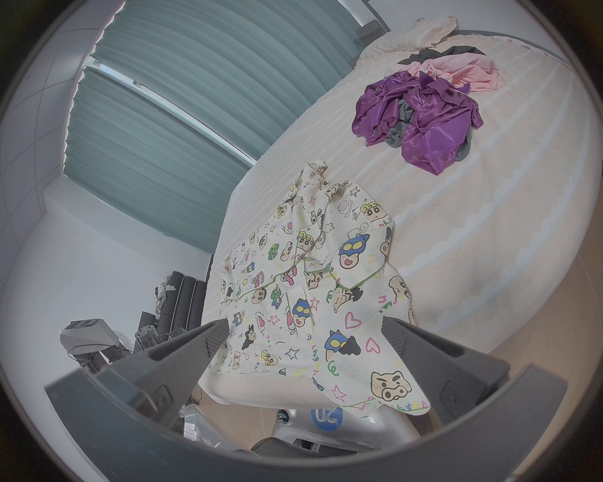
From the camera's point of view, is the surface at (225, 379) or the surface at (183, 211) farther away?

It's the surface at (183, 211).

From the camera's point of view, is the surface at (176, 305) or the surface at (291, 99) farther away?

It's the surface at (176, 305).

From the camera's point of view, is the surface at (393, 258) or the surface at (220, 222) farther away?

It's the surface at (220, 222).

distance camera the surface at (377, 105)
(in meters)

Maybe 0.254 m.

